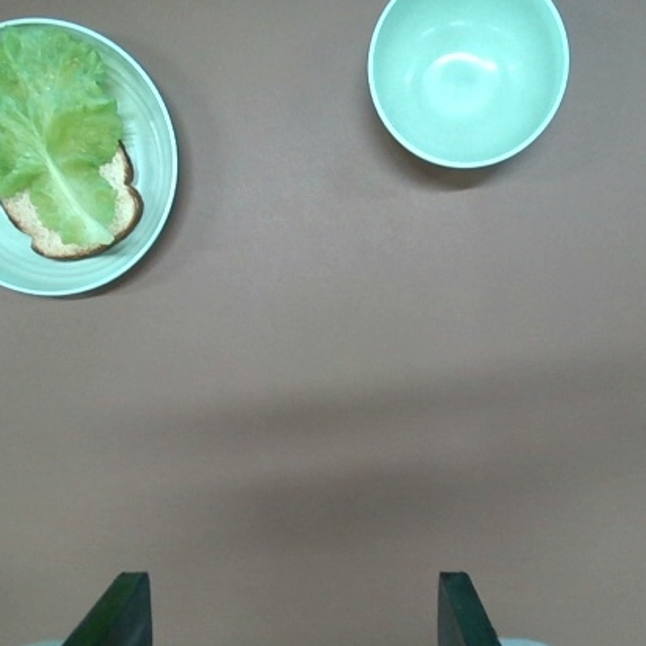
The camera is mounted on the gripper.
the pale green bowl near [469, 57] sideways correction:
right: 0.110 m
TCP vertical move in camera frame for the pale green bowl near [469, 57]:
up
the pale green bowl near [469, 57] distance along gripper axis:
0.303 m
